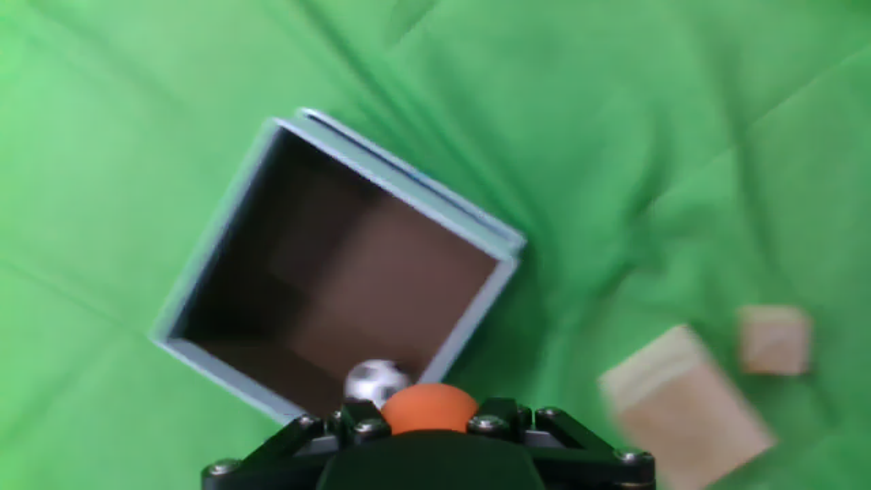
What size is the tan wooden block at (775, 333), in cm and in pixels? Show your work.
Real size: about 4.0 cm
Endpoints: (775, 305), (775, 373)
Apparent size = 373 - 305 = 68 px
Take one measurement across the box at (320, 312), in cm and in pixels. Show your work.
Real size: about 16.4 cm
Endpoints: (261, 410), (410, 166)
Apparent size = sqrt((410 - 261)^2 + (410 - 166)^2) = 286 px
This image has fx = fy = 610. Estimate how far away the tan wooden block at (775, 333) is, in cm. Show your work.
Depth = focal length * real size / apparent size = 610 * 4.0 / 68 = 35.9 cm
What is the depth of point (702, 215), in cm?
35.6
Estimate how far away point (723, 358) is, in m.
0.36
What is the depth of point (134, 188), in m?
0.41
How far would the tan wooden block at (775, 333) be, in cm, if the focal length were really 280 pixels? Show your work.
Depth = focal length * real size / apparent size = 280 * 4.0 / 68 = 16.5 cm
